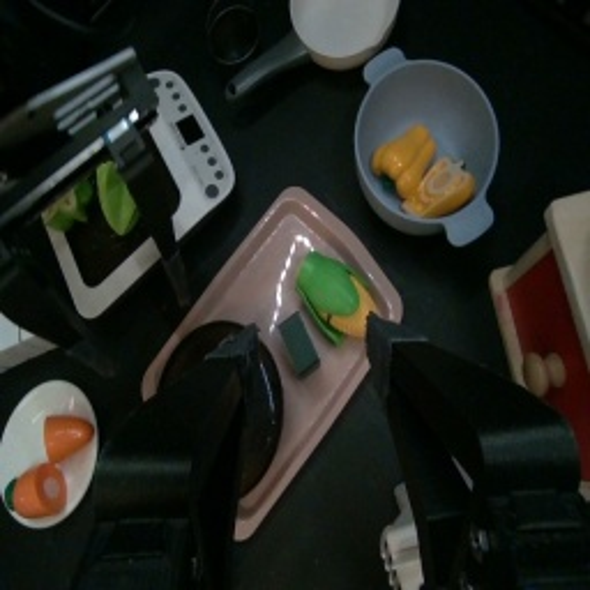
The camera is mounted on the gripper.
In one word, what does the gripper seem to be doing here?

Grasping

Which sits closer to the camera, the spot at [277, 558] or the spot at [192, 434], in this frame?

the spot at [192, 434]

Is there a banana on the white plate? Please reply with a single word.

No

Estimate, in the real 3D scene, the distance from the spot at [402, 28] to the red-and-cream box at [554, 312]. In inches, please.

roughly 11.6 in

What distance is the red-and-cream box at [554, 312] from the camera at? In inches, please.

roughly 10.0 in

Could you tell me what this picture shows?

A dark gripper reaches over a black surface with a pink tray, a bowl, a plate, a pan and assorted toy vegetables.

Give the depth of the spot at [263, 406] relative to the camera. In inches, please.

roughly 11.8 in

